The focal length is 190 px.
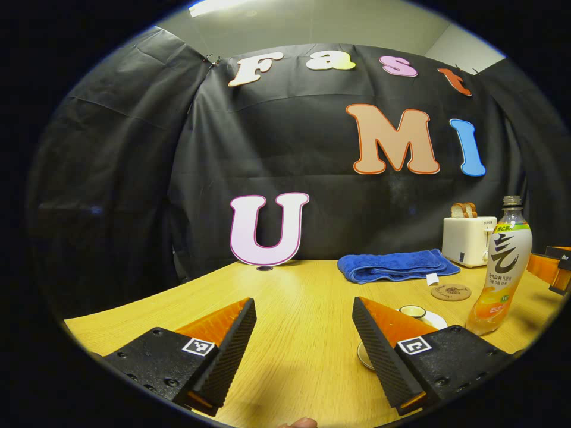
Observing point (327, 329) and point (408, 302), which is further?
point (408, 302)

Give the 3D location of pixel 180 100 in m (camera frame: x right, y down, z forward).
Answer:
(-0.565, -0.667, 0.706)

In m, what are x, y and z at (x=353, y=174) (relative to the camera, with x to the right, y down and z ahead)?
(0.252, -0.172, 0.673)

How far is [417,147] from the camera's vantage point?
0.59 meters

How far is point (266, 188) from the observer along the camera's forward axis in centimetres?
79.3

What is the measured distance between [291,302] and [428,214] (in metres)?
0.67

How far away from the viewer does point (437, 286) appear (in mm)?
313

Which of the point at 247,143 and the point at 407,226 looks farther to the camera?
the point at 247,143

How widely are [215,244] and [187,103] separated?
847mm

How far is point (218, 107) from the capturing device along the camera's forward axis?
815mm

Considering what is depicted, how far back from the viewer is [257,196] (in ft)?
2.60

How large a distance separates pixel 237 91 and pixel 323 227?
2.969 ft

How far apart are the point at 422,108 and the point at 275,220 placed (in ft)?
2.94

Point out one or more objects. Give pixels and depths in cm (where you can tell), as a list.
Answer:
- water bottle (501, 266)
- teacup (413, 312): 15.4 cm

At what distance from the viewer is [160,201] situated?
26.68 inches

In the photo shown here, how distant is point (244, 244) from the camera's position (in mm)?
708

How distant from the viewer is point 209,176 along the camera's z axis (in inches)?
30.76

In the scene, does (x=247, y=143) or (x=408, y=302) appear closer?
(x=408, y=302)
